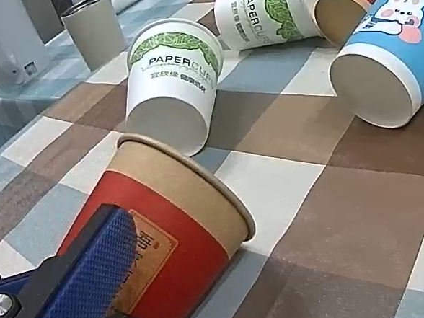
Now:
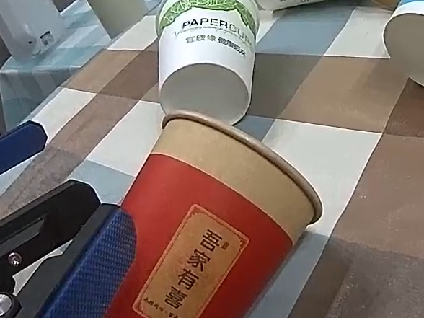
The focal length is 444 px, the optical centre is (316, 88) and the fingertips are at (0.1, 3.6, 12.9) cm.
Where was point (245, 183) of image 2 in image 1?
[185, 200]
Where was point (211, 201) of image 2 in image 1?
[155, 214]
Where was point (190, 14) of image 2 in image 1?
[157, 51]
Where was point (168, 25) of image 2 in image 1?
[137, 61]
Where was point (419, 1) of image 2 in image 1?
[360, 42]
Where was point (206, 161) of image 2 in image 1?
[152, 179]
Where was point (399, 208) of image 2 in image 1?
[336, 233]
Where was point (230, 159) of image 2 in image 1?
[172, 177]
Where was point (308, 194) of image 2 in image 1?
[243, 213]
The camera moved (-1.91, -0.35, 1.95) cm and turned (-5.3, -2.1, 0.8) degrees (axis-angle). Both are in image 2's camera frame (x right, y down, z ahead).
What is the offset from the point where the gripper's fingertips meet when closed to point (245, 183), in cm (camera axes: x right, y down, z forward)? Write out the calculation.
Match in image 1: (185, 200)
Lens distortion: too large to triangulate
Depth ≈ 14.2 cm
Right of the camera = (x − centre x) × depth ÷ focal length = (245 − 316) × 14.2 ÷ 444 = -2.3 cm
Down from the camera = (y − centre y) × depth ÷ focal length = (183 − 88) × 14.2 ÷ 444 = 3.0 cm
Offset = (right, down, depth) − fingertips = (-2.3, 3.0, 14.2) − (0.1, 3.6, 12.9) = (-2.4, -0.6, 1.3) cm
Between the fingers? maybe
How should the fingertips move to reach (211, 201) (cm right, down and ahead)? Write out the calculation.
Match in image 1: (155, 214)
Lens distortion: too large to triangulate
Depth ≈ 13.6 cm
Right of the camera ≈ -3.4 cm
Down from the camera ≈ 3.6 cm
Offset = (right, down, depth) − fingertips = (-3.4, 3.6, 13.6) − (0.1, 3.6, 12.9) = (-3.5, 0.0, 0.7) cm
Between the fingers? maybe
